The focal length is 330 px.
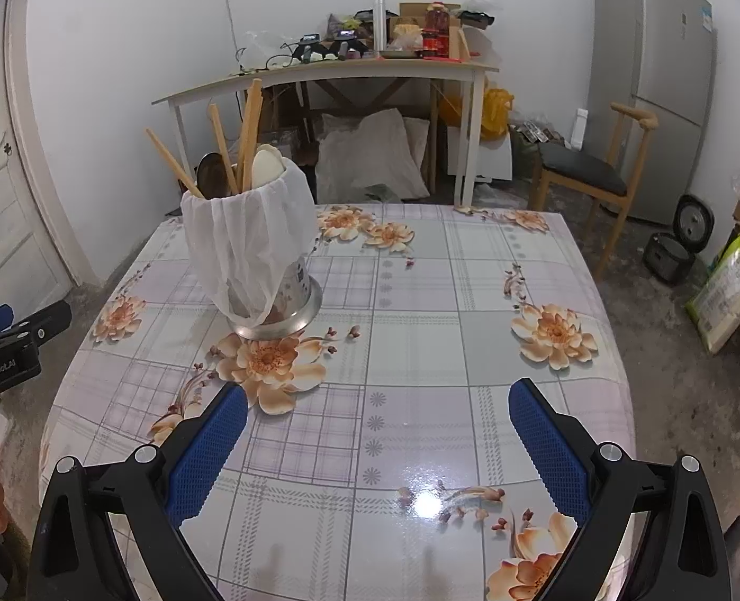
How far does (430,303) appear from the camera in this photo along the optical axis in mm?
368

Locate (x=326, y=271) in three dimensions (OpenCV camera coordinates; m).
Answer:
(-0.056, -0.037, 0.417)

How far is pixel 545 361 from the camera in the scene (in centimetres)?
29.7

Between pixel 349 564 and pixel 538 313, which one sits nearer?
pixel 349 564

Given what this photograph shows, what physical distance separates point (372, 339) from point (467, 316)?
0.358 feet

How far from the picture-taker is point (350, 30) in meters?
1.034

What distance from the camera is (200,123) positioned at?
1.682 m

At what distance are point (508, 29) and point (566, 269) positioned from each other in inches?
76.62

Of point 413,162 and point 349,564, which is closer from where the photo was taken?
point 349,564

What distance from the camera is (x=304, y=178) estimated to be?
28.8 cm

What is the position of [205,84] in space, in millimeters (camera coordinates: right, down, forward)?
(-552, -709, 801)

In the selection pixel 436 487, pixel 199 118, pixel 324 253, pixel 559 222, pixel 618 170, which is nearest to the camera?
pixel 436 487

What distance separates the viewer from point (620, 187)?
0.822 metres

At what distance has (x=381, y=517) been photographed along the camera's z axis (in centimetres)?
20.3

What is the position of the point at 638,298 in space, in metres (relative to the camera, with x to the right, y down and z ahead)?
(1.095, -0.003, 0.996)

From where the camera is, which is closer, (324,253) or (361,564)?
(361,564)

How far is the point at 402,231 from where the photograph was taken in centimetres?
47.3

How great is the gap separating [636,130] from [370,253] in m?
1.702

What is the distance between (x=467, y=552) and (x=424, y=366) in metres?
0.177

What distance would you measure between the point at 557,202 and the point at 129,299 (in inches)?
76.44

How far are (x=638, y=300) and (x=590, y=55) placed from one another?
5.360 feet

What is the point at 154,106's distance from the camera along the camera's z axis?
1268mm

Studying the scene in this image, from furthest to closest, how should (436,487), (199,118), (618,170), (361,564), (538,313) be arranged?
(199,118) > (618,170) > (538,313) > (436,487) > (361,564)
